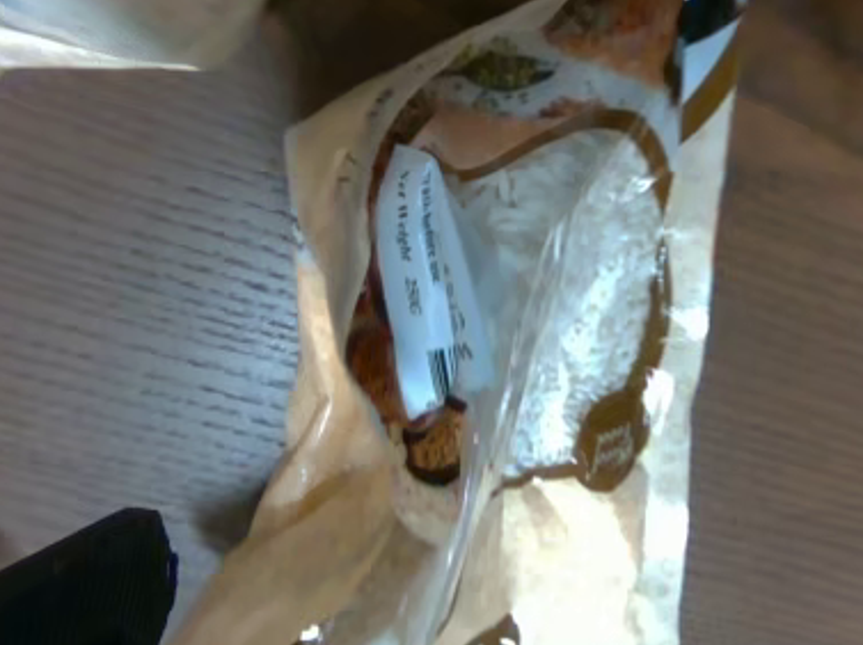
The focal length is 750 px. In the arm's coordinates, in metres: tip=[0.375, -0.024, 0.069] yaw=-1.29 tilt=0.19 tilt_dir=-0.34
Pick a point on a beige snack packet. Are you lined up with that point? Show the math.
Beige snack packet: at (454, 568)
Going straight down, the gripper lands at: (500, 462)
Error right in the picture ≈ -0.007 m
Error up in the picture ≈ -0.021 m
Picture right, in the arm's axes = (cos(yaw), sin(yaw)) = (cos(-1.29), sin(-1.29)) = (0.277, -0.961)
Picture up, in the arm's axes = (-sin(yaw), cos(yaw)) = (0.961, 0.277)
Move = error right * picture right + error up * picture up = -0.007 * (0.277, -0.961) + (-0.021) * (0.961, 0.277) = (-0.022, 0.001) m
Target = tip + move = (0.375, -0.024) + (-0.022, 0.001) = (0.353, -0.023) m
Length of the move = sqrt((-0.022)^2 + 0.001^2) = 0.022 m
Lined up (within 0.02 m)? 0.022 >= 0.02, so no
